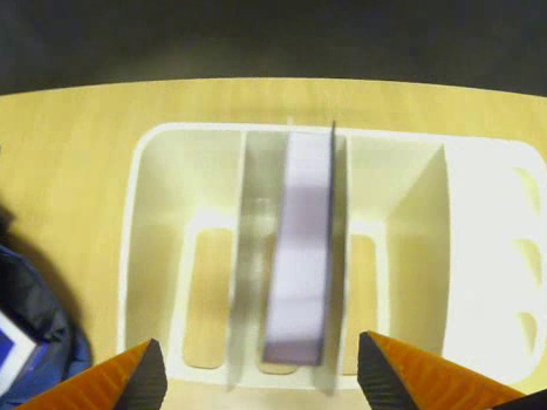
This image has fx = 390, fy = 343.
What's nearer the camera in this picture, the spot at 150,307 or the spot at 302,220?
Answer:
the spot at 302,220
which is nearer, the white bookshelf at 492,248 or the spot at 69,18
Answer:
the white bookshelf at 492,248
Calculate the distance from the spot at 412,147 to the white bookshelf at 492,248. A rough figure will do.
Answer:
approx. 117 mm
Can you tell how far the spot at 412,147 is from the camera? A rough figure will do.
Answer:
approx. 290 mm
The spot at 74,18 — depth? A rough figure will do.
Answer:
approx. 355 mm
